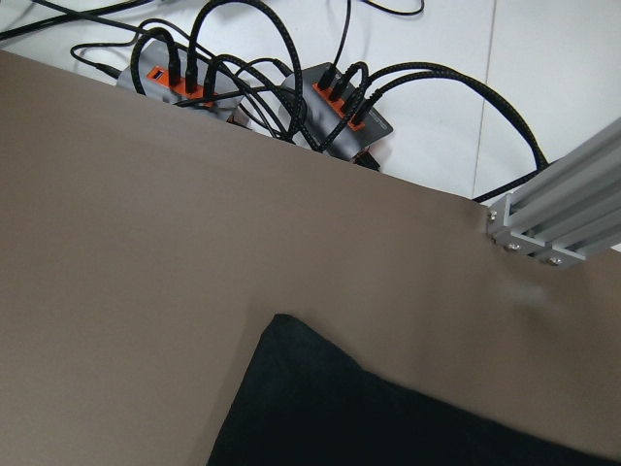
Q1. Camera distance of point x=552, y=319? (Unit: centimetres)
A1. 31.7 cm

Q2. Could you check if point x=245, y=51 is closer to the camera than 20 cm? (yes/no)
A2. No

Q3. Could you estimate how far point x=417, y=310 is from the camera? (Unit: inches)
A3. 11.8 in

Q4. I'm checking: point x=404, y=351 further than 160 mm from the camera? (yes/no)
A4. Yes

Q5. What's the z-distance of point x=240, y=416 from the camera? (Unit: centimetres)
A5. 25.4 cm

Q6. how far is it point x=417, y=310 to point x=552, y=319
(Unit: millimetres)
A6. 101 mm

